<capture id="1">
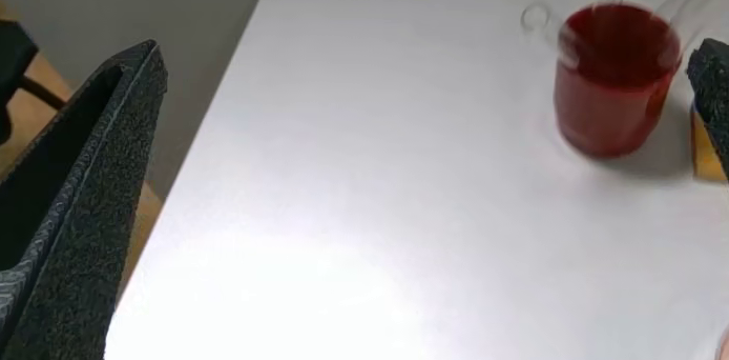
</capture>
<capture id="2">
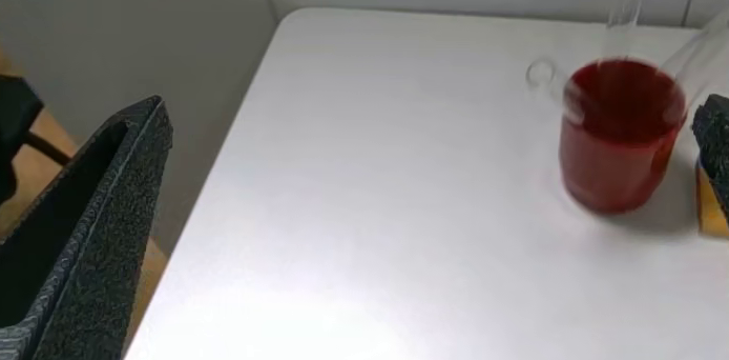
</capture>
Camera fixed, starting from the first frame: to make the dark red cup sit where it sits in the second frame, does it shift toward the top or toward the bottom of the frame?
toward the bottom
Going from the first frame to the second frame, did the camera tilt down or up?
up
